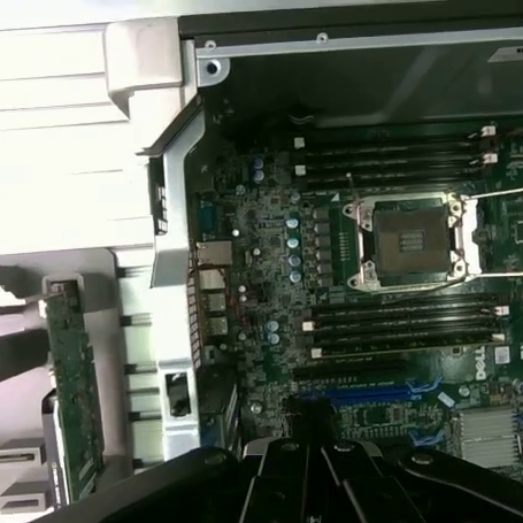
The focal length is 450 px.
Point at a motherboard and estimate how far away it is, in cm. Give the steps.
Location: (392, 272)
Edge pixels: (385, 127), (398, 442)
Size in pixels = sqrt((398 - 385)**2 + (442 - 127)**2) = 315 px
True size ~ 24.6 cm
Depth = focal length * true size / size in pixels = 450 * 24.6 / 315 = 35.1 cm
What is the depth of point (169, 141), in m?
0.214
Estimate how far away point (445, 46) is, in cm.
20.8
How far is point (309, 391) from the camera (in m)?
0.353
